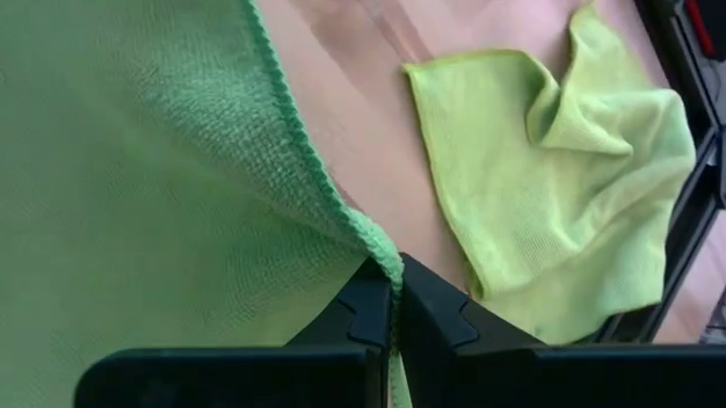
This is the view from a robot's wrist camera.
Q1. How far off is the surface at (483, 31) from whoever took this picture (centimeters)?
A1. approximately 25.2 centimetres

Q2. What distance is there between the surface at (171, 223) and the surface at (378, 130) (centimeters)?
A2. approximately 12.0 centimetres

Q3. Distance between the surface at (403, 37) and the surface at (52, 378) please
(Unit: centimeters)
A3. approximately 23.9 centimetres

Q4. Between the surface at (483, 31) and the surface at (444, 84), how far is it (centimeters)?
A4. approximately 5.4 centimetres

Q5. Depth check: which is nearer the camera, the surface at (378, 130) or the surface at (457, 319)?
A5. the surface at (457, 319)

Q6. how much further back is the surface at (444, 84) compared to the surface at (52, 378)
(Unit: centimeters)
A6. approximately 8.3 centimetres

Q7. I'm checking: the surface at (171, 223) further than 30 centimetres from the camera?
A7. no

